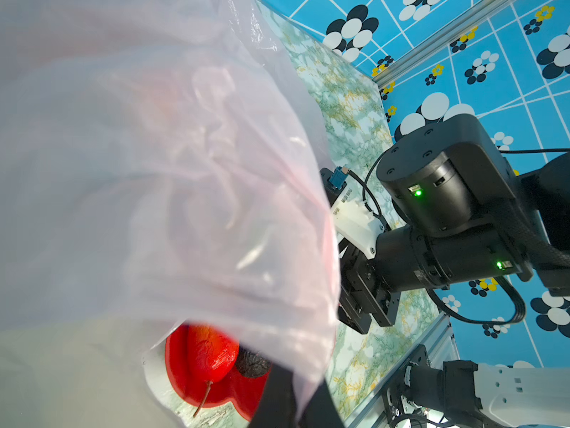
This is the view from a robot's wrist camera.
<question>nearer the camera? the spot at (521, 400) or the spot at (540, 74)</question>
<answer>the spot at (521, 400)</answer>
<question>Work out how much farther the spot at (302, 75) lies from the camera than the spot at (462, 413) does. A rough figure will do. Say it as you would aloud.</question>
<answer>twelve centimetres</answer>
<question>how far away is the spot at (499, 410) from the camera in this shot
A rough figure will do. Say it as you would aloud.</question>
<answer>thirty-five centimetres</answer>
<question>Which sits further from the lens, the spot at (383, 67) or the spot at (273, 382)?</question>
<answer>the spot at (383, 67)</answer>
<question>I need the actual distance from the spot at (302, 75) to the spot at (462, 413), not the on-screen one. A rough figure will do. Say it as you would aloud.</question>
<answer>sixty-four centimetres</answer>
